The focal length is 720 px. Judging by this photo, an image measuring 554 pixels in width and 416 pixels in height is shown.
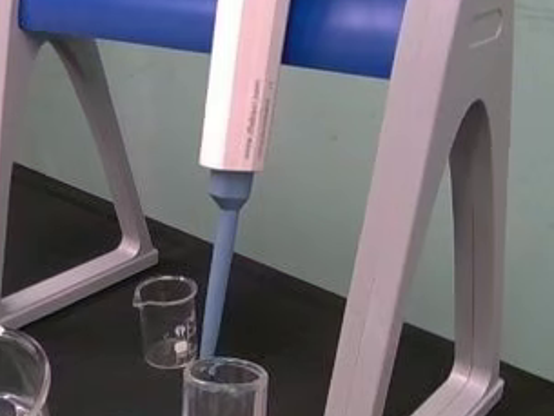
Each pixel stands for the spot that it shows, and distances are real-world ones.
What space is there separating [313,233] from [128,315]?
1.436 ft

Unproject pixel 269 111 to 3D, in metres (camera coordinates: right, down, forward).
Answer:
(-0.004, -0.040, 0.308)

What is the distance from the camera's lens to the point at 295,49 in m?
0.312

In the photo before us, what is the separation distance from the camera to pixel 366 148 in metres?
0.820

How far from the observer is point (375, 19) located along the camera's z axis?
291 millimetres

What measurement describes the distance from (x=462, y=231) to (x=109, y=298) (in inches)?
11.04

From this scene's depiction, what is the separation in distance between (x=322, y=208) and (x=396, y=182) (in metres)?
0.615

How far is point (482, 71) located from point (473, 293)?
135 millimetres

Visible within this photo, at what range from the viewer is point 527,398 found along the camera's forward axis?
43.3 cm

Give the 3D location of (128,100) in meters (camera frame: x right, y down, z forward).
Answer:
(-0.228, -0.163, 1.080)

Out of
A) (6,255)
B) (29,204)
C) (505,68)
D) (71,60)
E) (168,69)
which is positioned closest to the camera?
(505,68)

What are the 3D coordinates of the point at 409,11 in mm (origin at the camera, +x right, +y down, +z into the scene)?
(47, -71, 273)

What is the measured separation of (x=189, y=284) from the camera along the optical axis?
453 millimetres

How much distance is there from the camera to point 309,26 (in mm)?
307

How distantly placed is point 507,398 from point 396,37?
0.245m

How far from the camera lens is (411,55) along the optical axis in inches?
10.78

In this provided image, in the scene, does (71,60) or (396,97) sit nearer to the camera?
(396,97)

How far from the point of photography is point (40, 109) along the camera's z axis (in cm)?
127.9

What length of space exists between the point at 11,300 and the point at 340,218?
1.549ft

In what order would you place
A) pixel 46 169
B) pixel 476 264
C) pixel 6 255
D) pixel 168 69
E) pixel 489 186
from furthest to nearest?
pixel 46 169 > pixel 168 69 > pixel 6 255 > pixel 476 264 > pixel 489 186

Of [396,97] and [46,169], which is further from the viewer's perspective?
[46,169]

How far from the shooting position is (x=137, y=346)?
1.558ft

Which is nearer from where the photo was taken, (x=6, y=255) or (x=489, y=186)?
(x=489, y=186)
